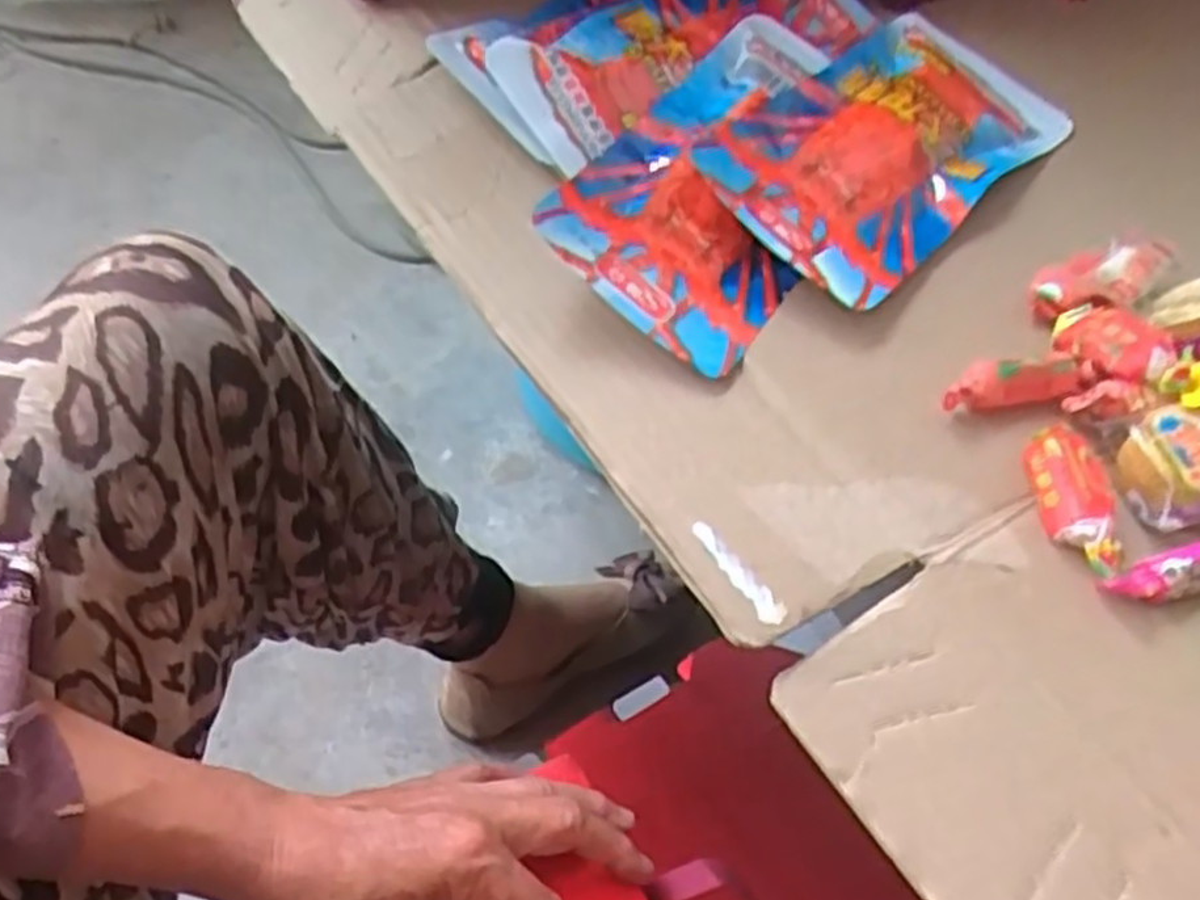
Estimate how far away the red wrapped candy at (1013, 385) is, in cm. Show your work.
Endpoints: (945, 389), (1085, 381)
Real size ≈ 5.3 cm
Size in the image = sqrt((1085 - 945)^2 + (389 - 381)^2) = 140 px
Focal length ≈ 970 px
Distance from the camera = focal length * real size / size in the image = 970 * 5.3 / 140 = 36.7 cm
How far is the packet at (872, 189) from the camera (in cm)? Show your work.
Endpoints: (764, 247), (982, 57)
Real size ≈ 13.1 cm
Size in the image = sqrt((982 - 764)^2 + (247 - 57)^2) = 289 px
Distance from the camera = focal length * real size / size in the image = 970 * 13.1 / 289 = 44.0 cm
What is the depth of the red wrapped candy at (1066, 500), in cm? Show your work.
Endpoints: (1058, 423), (1105, 578)
Real size ≈ 5.8 cm
Size in the image = sqrt((1105 - 1058)^2 + (578 - 423)^2) = 162 px
Distance from the camera = focal length * real size / size in the image = 970 * 5.8 / 162 = 34.7 cm
